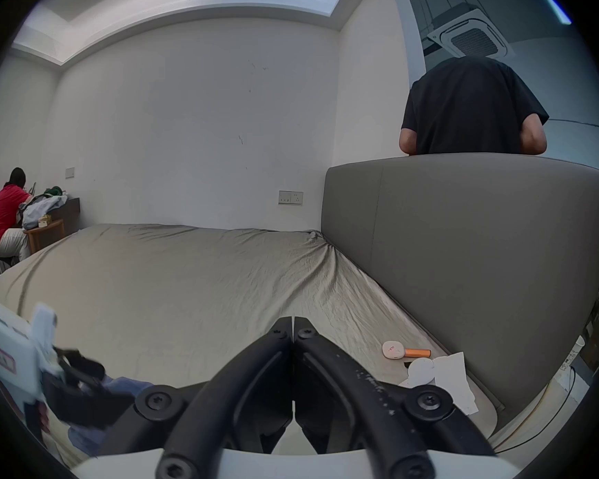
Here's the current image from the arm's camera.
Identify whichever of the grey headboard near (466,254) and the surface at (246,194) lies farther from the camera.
The farther one is the surface at (246,194).

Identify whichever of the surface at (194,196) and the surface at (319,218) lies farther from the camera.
The farther one is the surface at (319,218).

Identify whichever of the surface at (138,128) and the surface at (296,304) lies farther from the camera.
The farther one is the surface at (138,128).

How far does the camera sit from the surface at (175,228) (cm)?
About 121.4 centimeters from the camera.

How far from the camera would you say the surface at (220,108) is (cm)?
Looks like 112.3 centimeters.

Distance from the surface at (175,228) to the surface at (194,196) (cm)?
Approximately 27.3 centimeters.

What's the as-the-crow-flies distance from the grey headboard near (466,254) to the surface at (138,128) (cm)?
About 197.0 centimeters, straight-line.

